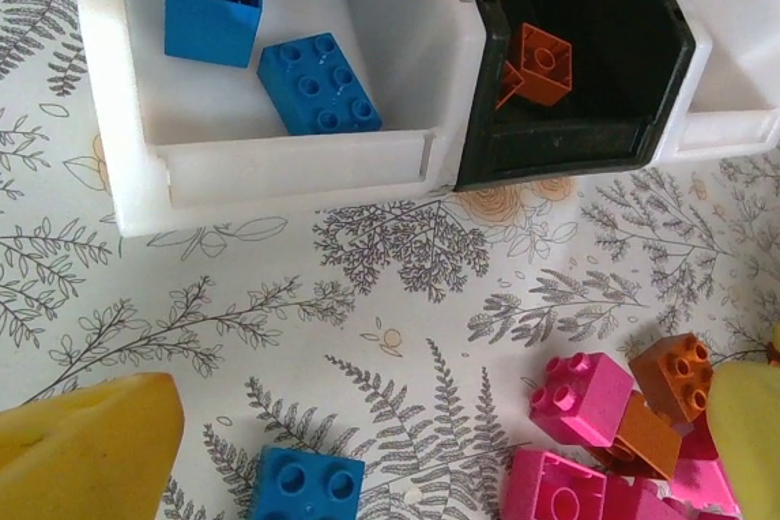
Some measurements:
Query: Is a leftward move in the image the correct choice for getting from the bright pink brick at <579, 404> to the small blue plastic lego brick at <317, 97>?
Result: yes
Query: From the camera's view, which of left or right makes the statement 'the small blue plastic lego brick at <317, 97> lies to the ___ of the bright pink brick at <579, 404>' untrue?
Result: right
